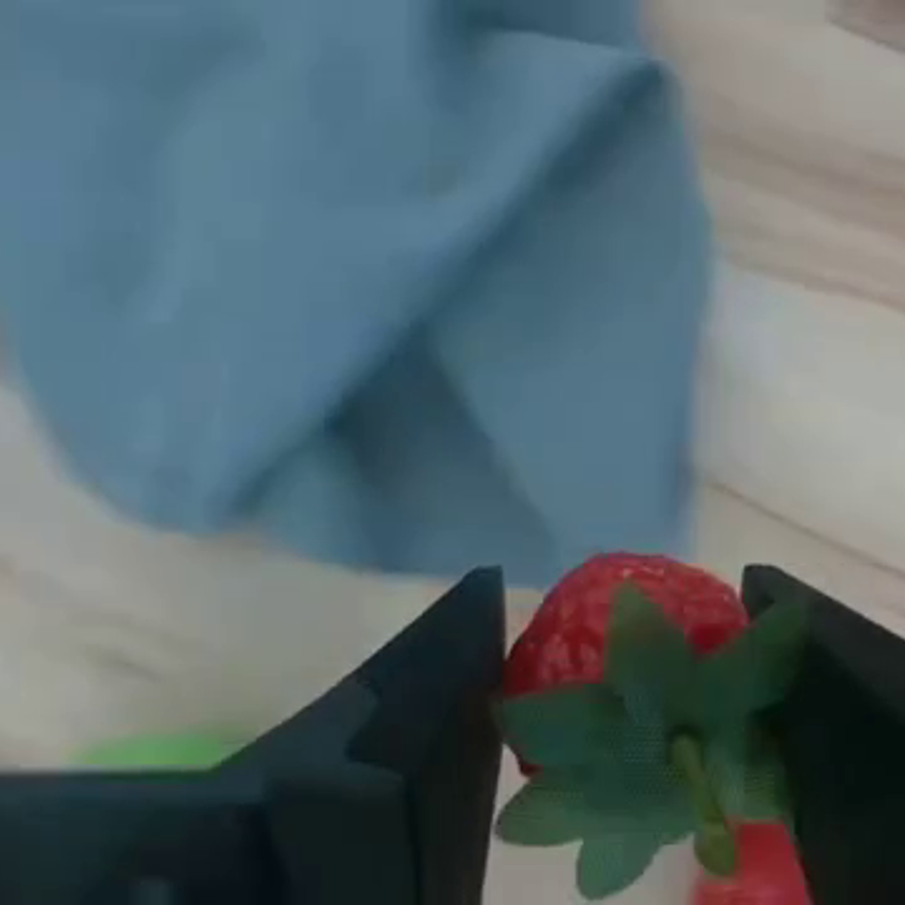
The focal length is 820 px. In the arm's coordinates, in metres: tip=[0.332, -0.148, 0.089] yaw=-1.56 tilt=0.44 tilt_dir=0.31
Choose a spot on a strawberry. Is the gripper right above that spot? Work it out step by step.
Strawberry: at (617, 659)
Spot straight below the gripper: (624, 597)
Gap right in the image ~ 0.000 m
Gap up in the image ~ -0.004 m
Image right, in the arm's axes = (cos(yaw), sin(yaw)) = (cos(-1.56), sin(-1.56)) = (0.011, -1.000)
Image up, in the arm's axes = (-sin(yaw), cos(yaw)) = (1.000, 0.011)
Move = gap right * image right + gap up * image up = 0.000 * (0.011, -1.000) + (-0.004) * (1.000, 0.011) = (-0.004, 0.000) m
Target = tip + move = (0.332, -0.148) + (-0.004, 0.000) = (0.328, -0.148) m
Distance to move = sqrt((-0.004)**2 + 0.000**2) = 0.004 m
Lined up (within 0.02 m)? 0.004 < 0.02, so yes
